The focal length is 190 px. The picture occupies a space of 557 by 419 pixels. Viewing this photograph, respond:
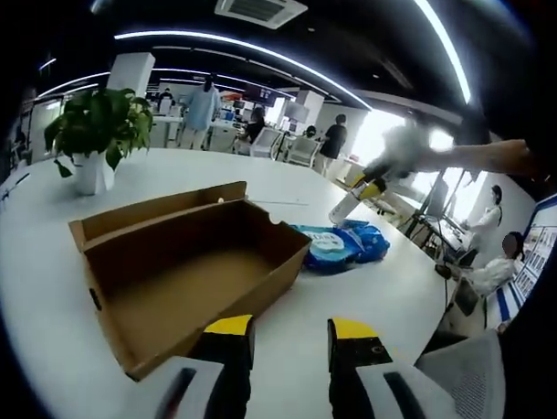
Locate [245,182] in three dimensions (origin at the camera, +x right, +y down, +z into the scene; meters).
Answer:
(-0.065, -0.053, 0.372)

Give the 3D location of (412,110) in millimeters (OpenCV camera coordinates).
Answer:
(3116, -2513, 3361)

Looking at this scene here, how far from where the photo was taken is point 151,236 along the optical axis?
0.230m

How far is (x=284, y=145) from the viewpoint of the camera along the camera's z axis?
3.425 metres

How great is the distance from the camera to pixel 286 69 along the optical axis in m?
4.089

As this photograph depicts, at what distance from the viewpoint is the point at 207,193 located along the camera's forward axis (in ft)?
1.428

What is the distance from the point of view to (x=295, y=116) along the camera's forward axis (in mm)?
3452

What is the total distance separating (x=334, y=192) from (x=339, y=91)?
16.558ft

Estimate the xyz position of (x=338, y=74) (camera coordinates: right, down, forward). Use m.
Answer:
(1.363, -3.351, 3.709)

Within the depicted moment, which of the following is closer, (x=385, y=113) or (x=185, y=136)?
(x=185, y=136)

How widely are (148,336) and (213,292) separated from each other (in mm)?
120

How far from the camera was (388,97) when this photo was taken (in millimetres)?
3416

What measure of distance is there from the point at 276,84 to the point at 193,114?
4587mm

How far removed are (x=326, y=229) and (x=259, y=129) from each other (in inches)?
97.17

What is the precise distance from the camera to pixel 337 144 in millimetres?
3257

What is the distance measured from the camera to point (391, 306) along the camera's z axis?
0.320 meters

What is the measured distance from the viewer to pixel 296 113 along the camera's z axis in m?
3.435

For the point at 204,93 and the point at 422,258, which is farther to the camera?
the point at 204,93

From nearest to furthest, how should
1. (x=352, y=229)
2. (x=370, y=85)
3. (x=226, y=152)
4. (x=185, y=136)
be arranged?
1. (x=352, y=229)
2. (x=185, y=136)
3. (x=226, y=152)
4. (x=370, y=85)

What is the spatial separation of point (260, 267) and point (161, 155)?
77.0cm

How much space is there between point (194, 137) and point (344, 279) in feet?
8.864

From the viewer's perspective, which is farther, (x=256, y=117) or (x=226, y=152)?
(x=226, y=152)

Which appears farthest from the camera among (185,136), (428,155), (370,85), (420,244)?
(370,85)
